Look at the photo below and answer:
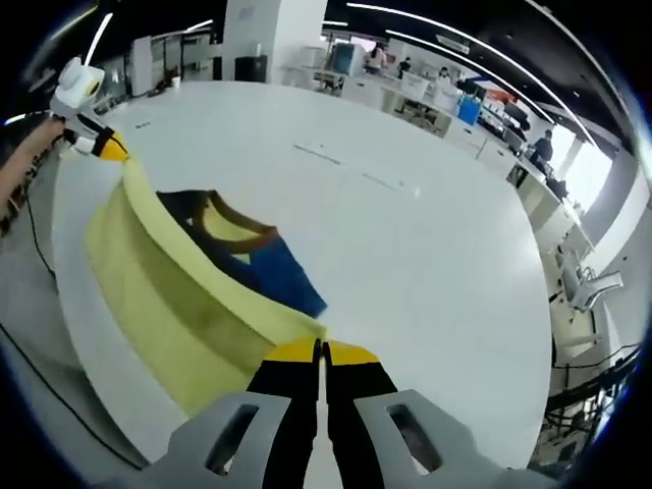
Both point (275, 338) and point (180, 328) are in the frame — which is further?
point (180, 328)

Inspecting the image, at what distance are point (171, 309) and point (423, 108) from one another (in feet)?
16.193

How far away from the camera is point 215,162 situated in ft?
1.225

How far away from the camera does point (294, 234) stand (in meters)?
0.285

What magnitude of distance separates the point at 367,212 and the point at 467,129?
2.010 metres

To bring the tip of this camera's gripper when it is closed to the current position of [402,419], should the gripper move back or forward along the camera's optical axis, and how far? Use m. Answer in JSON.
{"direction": "back", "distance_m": 0.079}

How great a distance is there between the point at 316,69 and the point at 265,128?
6.962 feet

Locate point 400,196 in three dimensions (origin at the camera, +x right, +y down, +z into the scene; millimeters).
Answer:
(150, -94, 382)

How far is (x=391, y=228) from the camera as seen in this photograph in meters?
0.322

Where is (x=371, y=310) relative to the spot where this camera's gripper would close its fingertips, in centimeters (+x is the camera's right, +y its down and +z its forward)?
(4.5, 1.8, 10.4)

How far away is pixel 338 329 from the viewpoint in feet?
0.699

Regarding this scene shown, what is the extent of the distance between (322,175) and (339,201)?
0.074 m

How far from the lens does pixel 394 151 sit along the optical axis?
1.697ft

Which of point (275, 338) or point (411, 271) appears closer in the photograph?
point (275, 338)

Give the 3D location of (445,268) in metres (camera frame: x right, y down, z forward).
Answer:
(0.187, 0.034, 0.287)

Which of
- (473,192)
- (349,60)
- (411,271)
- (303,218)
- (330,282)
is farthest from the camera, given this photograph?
(349,60)

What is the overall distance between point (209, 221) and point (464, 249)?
41.2 centimetres

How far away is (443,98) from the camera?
4.936ft

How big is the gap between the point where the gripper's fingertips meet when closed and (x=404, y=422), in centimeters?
8.1

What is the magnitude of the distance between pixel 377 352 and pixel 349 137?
0.518m

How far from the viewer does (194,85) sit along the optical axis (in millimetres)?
988

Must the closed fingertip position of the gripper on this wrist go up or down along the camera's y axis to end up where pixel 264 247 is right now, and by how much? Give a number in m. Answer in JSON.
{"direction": "up", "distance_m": 0.054}

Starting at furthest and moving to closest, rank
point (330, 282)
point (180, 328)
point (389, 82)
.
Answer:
point (389, 82) → point (330, 282) → point (180, 328)

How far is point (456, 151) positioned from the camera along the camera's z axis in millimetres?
668

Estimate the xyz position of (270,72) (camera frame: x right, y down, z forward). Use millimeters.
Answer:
(-639, -2160, 2003)

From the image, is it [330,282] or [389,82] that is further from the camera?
[389,82]

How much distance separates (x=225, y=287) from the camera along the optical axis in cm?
15.9
